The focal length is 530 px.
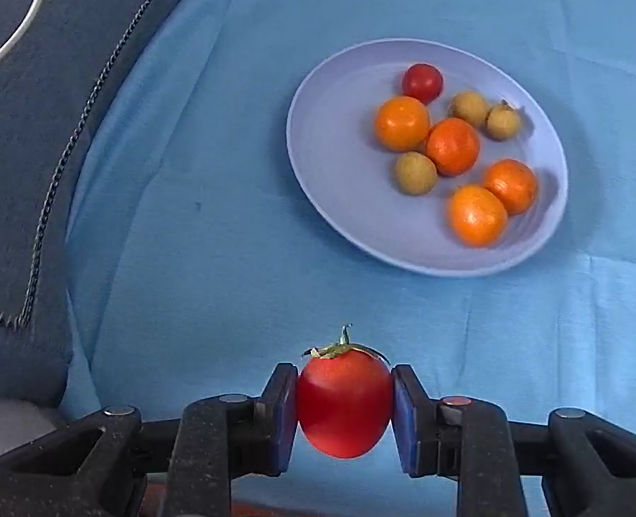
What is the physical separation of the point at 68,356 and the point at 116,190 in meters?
0.11

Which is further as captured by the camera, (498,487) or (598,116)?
(598,116)

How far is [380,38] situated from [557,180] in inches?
7.15

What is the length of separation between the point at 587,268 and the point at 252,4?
334 mm

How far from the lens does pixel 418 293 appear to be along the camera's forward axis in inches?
12.15

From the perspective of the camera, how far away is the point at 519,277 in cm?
31.7

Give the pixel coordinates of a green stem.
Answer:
(344, 349)

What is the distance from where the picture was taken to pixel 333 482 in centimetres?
26.4

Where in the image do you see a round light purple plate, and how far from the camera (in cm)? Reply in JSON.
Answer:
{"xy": [334, 202], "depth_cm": 31.9}

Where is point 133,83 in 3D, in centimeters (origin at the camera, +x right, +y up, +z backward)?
(-13.4, 12.5, -34.5)

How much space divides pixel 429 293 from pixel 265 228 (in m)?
0.11

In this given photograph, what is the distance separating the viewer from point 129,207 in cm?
31.9

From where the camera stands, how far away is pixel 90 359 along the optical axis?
280 millimetres

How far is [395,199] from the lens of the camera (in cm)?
33.0

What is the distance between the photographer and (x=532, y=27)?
420 mm

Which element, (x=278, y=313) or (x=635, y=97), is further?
(x=635, y=97)

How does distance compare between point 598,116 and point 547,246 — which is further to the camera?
point 598,116

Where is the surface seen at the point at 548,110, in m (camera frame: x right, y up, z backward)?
(0.185, 0.120, -0.381)

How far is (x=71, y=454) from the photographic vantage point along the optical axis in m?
0.08
